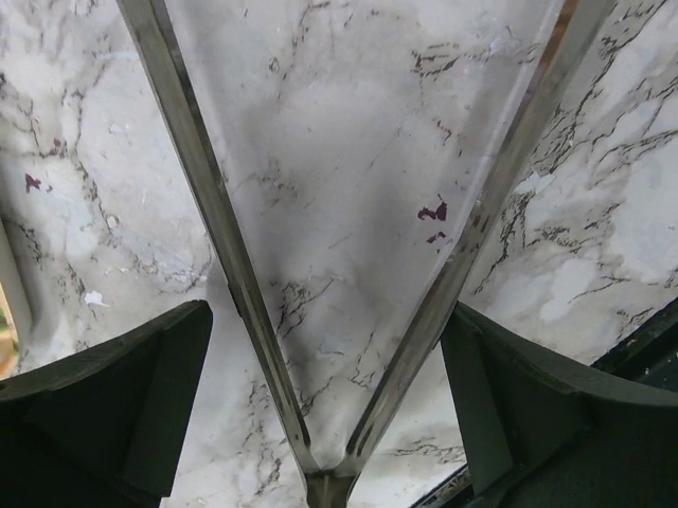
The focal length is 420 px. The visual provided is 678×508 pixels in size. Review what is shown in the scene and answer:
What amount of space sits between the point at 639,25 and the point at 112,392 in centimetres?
16.2

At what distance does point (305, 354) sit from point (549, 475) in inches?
4.23

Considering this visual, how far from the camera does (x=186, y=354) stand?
0.127m

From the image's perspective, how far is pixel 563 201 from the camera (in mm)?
136

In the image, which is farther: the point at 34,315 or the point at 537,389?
the point at 34,315

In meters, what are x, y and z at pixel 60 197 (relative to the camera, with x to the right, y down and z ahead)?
(-0.098, -0.021, 0.142)

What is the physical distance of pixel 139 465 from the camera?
0.319 ft

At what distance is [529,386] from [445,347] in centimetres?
6.3

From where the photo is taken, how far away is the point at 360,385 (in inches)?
6.86

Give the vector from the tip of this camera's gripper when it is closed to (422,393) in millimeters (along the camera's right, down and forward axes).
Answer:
(40, 38, 26)

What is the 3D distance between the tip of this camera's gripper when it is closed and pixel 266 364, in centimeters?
4.1

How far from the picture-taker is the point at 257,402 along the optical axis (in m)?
0.181

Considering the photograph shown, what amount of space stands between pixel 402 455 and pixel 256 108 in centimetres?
16.2

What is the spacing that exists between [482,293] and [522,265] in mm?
17

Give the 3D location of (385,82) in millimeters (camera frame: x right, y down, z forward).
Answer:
(13, -52, 123)

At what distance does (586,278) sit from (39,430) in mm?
161

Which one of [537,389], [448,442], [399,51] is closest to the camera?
[537,389]

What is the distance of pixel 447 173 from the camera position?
0.134 m

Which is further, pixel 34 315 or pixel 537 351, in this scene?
pixel 34 315

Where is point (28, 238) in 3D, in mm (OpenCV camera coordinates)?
(-115, -7, 150)

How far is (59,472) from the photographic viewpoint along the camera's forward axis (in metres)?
0.070

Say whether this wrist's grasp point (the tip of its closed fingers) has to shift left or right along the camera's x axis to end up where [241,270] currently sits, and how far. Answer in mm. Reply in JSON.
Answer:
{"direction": "left", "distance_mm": 30}

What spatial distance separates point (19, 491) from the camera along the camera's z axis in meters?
0.065

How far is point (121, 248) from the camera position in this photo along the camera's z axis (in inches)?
5.91

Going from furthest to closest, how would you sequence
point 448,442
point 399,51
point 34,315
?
point 448,442 → point 34,315 → point 399,51

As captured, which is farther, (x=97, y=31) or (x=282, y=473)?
(x=282, y=473)

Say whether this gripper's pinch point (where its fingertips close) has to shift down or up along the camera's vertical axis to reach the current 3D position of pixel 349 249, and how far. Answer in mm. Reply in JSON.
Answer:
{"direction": "up", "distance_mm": 22}
